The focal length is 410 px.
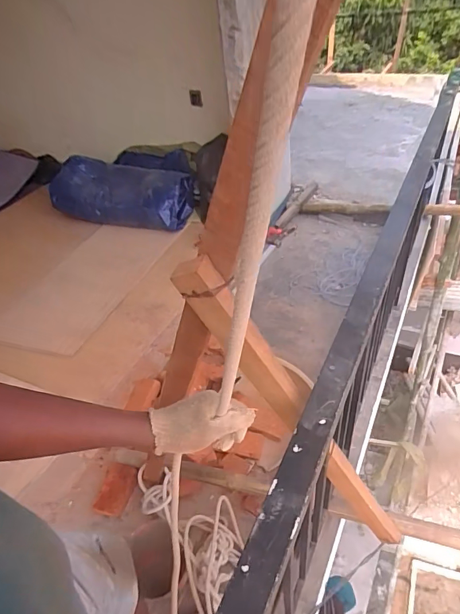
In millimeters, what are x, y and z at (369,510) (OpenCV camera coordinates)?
(372, 544, 993)

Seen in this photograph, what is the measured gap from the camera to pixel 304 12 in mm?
155

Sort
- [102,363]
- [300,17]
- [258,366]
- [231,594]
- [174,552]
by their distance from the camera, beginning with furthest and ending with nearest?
[102,363] → [174,552] → [258,366] → [231,594] → [300,17]

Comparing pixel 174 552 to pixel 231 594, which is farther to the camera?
pixel 174 552

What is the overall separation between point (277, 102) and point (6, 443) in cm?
43.0

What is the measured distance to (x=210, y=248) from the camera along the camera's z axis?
646 millimetres

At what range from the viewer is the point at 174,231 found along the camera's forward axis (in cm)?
280.7

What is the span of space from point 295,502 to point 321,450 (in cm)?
9.8

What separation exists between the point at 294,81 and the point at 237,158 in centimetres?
38.7

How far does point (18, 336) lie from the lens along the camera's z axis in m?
2.50

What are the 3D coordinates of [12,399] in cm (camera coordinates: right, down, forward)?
(-23.1, 10.5, 46.5)

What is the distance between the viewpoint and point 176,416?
52.9 centimetres

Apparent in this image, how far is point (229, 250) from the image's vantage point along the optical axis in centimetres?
63.2

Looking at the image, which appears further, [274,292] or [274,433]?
[274,292]

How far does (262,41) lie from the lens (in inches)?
16.59

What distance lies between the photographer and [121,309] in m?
2.35

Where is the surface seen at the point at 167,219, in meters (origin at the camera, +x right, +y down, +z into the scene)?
(-0.373, -0.507, 2.845)

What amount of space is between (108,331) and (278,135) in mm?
2175

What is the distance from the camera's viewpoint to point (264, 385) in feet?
2.52

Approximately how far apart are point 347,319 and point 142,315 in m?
1.57

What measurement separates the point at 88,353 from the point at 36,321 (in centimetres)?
59.9

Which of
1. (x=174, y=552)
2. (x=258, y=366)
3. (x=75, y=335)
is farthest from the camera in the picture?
(x=75, y=335)
